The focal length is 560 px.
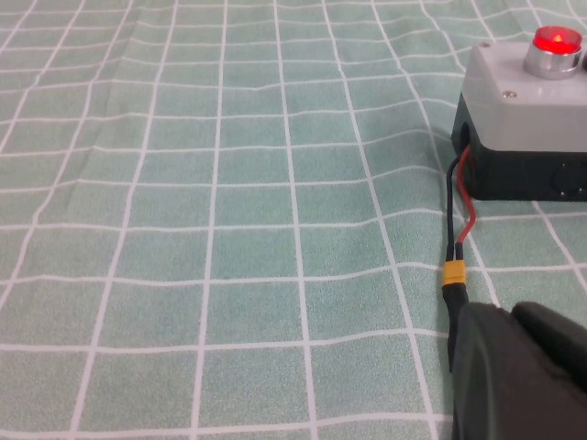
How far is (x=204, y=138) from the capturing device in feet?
1.263

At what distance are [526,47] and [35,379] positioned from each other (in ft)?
0.981

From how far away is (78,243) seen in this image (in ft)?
1.038

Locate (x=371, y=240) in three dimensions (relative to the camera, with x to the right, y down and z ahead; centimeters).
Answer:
(4.1, 0.8, 29.7)

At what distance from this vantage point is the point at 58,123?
41.1 centimetres

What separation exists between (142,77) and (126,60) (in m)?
0.035

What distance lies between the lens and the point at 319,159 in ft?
1.168

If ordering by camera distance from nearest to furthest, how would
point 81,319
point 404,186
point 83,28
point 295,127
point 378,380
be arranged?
1. point 378,380
2. point 81,319
3. point 404,186
4. point 295,127
5. point 83,28

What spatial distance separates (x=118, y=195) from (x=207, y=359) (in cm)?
14.0

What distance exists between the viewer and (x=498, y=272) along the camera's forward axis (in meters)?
0.272

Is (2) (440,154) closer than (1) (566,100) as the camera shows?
No

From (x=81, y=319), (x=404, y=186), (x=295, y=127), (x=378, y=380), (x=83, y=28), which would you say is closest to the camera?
(x=378, y=380)

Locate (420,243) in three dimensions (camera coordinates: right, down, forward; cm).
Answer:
(6.5, 0.9, 29.1)

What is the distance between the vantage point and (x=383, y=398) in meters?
0.229

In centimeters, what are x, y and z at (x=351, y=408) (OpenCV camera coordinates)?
(2.3, 7.4, 22.7)

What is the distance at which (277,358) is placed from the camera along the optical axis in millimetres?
249

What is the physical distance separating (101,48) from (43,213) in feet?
0.711

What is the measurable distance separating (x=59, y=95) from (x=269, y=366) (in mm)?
305

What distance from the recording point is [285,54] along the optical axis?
46.8 centimetres

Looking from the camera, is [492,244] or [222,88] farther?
[222,88]

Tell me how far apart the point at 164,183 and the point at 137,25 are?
0.243 meters

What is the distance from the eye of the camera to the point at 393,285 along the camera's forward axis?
27.2 cm

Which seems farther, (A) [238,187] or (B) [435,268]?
(A) [238,187]
